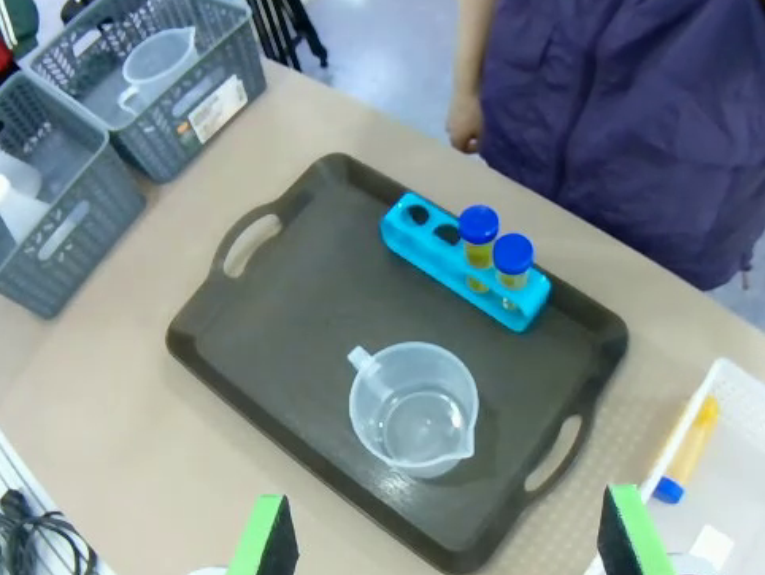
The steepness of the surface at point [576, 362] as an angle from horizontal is 1 deg.
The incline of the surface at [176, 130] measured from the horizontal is 85 deg.
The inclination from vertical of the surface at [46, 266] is 5 deg.
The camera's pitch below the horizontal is 63 deg.
